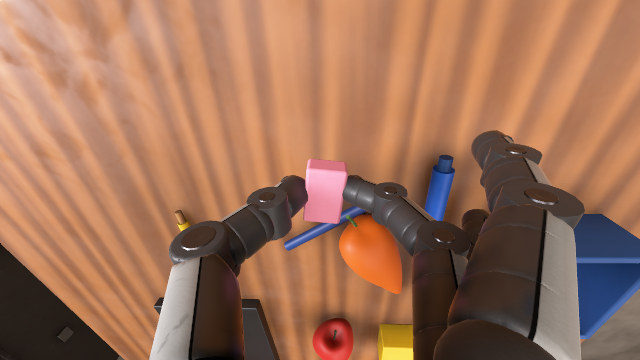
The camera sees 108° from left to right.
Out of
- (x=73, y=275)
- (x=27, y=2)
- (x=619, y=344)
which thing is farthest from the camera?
(x=619, y=344)

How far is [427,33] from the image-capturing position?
146 millimetres

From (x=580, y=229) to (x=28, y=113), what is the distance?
0.459 metres

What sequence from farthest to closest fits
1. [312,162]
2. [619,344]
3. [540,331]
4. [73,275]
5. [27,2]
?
1. [619,344]
2. [73,275]
3. [27,2]
4. [312,162]
5. [540,331]

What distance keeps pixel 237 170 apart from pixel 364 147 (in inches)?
4.38

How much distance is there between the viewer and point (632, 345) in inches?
67.82

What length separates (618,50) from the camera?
144 mm

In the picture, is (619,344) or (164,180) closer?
(164,180)

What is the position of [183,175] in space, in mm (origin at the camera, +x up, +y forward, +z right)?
(4, 213, -124)

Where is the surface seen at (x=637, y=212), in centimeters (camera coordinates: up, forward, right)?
(-2.8, 20.2, 27.3)

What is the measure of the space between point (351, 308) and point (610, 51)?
323 mm

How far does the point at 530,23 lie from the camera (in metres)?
0.140

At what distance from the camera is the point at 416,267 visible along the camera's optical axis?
0.080 metres

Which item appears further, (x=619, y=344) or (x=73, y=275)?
(x=619, y=344)

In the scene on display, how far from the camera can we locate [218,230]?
9.3cm

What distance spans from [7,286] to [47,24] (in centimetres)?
126.6

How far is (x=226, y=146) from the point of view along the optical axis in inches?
7.69

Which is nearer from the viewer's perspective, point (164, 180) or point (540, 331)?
point (540, 331)

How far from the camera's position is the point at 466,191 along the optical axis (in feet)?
0.664

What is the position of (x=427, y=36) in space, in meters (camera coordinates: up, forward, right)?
(0.090, 0.147, 0.067)

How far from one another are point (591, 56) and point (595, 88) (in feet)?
0.075

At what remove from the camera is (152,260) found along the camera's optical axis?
279mm

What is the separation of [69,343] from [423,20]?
1674 mm
